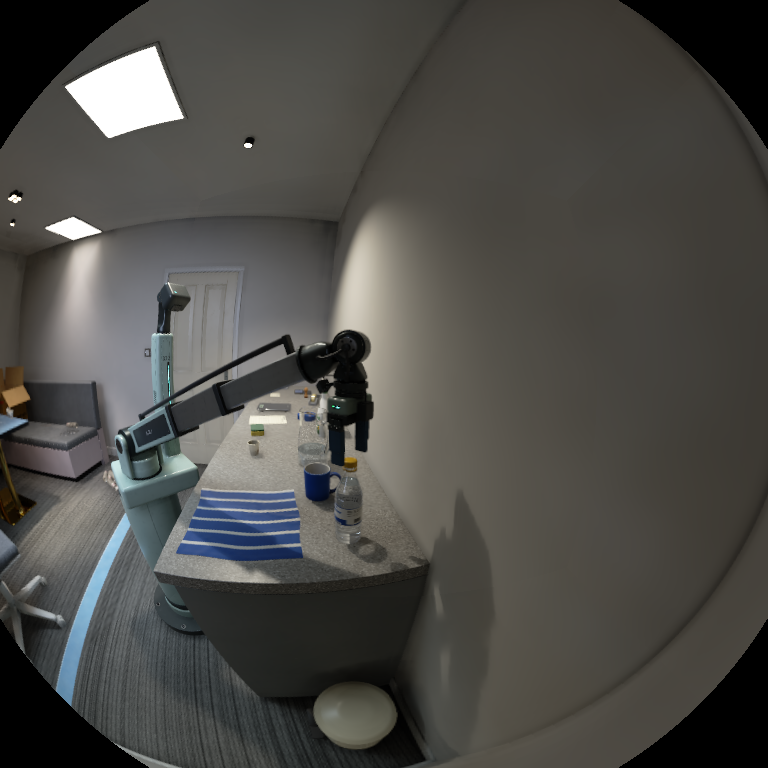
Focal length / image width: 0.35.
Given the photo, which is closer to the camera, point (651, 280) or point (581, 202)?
point (651, 280)

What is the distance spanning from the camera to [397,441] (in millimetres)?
744

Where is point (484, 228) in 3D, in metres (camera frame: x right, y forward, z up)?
(0.169, 0.383, 0.262)

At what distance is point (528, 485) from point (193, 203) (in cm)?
292.6

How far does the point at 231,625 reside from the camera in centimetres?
39.1

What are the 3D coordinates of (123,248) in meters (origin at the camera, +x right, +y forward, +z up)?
(-2.802, 1.676, 1.457)

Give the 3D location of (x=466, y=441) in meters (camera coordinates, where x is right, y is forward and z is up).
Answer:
(0.140, 0.440, -0.098)

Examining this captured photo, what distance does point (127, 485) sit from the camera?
0.594 metres

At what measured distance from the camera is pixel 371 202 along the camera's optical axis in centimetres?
113.0

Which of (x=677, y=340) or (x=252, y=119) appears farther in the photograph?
(x=252, y=119)

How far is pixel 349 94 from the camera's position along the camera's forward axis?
74.5cm

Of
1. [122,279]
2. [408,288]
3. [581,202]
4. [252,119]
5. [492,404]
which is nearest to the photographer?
[581,202]

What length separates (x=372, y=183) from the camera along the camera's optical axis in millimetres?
1135

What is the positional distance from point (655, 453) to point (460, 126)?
2.274 ft

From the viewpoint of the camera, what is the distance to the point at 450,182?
1.535 feet

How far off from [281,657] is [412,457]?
0.735m

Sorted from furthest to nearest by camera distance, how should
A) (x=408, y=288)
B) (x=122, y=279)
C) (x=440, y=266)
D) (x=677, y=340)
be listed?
(x=122, y=279) → (x=408, y=288) → (x=440, y=266) → (x=677, y=340)

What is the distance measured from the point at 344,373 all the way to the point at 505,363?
0.287m

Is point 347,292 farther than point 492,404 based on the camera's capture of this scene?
Yes

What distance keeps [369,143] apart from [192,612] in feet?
7.067

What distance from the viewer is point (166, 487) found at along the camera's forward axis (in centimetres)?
72.8

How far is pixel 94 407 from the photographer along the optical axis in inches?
64.69

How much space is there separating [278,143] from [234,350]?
1.849 m
